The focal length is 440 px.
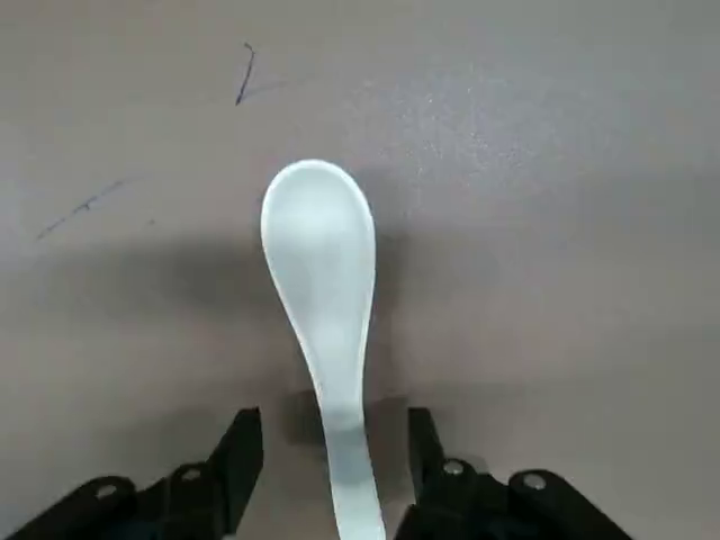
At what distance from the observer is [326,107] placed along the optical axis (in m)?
0.145

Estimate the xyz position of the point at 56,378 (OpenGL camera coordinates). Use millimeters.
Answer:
(-113, -40, -161)

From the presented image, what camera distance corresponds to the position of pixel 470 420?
6.32 inches

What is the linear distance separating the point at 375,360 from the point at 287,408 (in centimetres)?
3.8

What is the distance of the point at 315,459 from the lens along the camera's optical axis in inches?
6.46

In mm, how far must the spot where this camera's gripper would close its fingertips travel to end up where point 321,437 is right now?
12

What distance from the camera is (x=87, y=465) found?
0.166m

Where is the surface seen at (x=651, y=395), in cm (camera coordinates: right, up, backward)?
(10.6, -4.5, -15.8)

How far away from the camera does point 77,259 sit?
15.4cm

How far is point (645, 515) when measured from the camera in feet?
0.542

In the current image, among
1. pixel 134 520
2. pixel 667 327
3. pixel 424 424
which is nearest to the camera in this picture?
pixel 134 520

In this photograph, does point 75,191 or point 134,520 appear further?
point 75,191

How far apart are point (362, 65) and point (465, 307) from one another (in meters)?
0.089

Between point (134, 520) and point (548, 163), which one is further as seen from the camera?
point (548, 163)

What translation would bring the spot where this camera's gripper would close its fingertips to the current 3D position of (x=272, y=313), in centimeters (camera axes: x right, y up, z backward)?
(-2.3, 4.0, 0.0)

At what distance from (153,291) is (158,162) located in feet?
0.149

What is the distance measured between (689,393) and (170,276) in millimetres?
192

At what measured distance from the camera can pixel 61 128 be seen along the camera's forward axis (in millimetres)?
147

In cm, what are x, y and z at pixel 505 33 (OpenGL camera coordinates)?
(4.7, 7.8, -14.0)

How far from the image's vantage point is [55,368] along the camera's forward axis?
6.31 inches

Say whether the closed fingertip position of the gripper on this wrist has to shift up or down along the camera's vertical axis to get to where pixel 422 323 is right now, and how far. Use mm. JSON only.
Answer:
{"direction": "up", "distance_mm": 36}

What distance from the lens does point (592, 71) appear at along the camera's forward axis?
0.465 ft

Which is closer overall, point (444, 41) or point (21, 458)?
point (444, 41)

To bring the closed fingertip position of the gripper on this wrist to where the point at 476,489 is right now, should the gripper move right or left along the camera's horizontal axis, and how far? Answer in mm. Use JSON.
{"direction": "right", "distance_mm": 35}

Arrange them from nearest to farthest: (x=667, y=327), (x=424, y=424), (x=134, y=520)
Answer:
(x=134, y=520) → (x=424, y=424) → (x=667, y=327)

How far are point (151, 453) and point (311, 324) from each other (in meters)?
0.084

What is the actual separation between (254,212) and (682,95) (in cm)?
14.8
